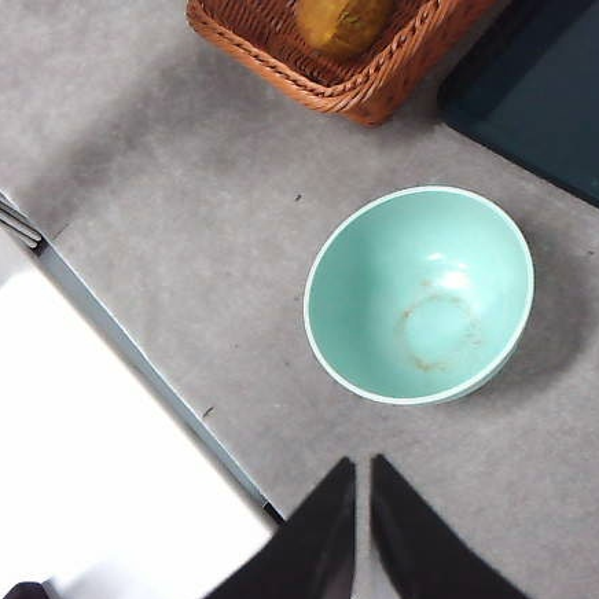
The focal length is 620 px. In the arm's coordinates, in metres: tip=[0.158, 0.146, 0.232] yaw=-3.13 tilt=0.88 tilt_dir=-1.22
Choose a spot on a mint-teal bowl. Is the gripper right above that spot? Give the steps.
Mint-teal bowl: pixel (418, 301)
Spot straight below the gripper: (519, 565)
Gap right in the picture ≈ -0.043 m
Gap up in the picture ≈ 0.148 m
Picture right, in the arm's axes = (cos(yaw), sin(yaw)) = (cos(-3.13), sin(-3.13)) = (-1.000, -0.012)
Picture up, in the arm's axes = (-sin(yaw), cos(yaw)) = (0.012, -1.000)
Move = gap right × picture right + gap up × picture up = -0.043 × (-1.000, -0.012) + 0.148 × (0.012, -1.000) = (0.045, -0.147) m
Target = tip + move = (0.158, 0.146) + (0.045, -0.147) = (0.203, -0.001) m
Distance to move = √(0.045² + (-0.147)²) = 0.154 m
Lined up (within 0.02 m)? 0.154 ≥ 0.02, so no
